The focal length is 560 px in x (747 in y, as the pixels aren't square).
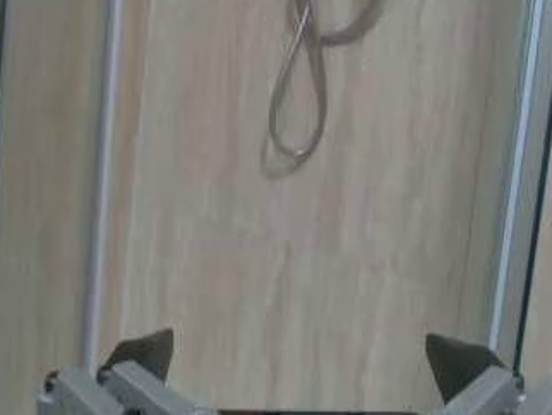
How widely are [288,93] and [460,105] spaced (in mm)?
357

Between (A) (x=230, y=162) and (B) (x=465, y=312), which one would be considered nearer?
(B) (x=465, y=312)

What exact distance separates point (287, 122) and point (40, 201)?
1.684 ft

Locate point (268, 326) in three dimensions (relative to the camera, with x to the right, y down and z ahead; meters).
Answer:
(-0.015, 0.195, 1.248)

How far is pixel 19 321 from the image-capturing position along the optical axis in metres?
1.048

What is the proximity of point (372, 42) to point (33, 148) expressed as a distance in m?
0.685

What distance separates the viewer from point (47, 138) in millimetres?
1040

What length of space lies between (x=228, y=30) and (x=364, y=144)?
0.361 m

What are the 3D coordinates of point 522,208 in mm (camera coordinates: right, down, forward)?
(316, 0, 715)

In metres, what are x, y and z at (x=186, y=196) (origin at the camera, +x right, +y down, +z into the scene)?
(-0.205, -0.021, 1.286)

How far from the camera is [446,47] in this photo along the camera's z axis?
1.118 metres

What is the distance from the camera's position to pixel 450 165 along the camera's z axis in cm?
112.6

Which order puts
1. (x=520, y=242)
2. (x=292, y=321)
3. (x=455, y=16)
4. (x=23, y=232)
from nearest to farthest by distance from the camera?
(x=520, y=242)
(x=23, y=232)
(x=455, y=16)
(x=292, y=321)

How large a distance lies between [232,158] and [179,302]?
0.927 feet

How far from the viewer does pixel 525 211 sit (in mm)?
722

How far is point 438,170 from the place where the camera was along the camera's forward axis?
1133 mm

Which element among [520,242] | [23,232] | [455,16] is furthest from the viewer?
[455,16]

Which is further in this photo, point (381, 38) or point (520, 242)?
point (381, 38)

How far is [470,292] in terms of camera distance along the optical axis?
1118 millimetres

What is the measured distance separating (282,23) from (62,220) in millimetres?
553

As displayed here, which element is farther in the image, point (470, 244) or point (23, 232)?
point (470, 244)

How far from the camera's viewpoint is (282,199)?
1.224m

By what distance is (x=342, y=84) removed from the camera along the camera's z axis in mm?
1178
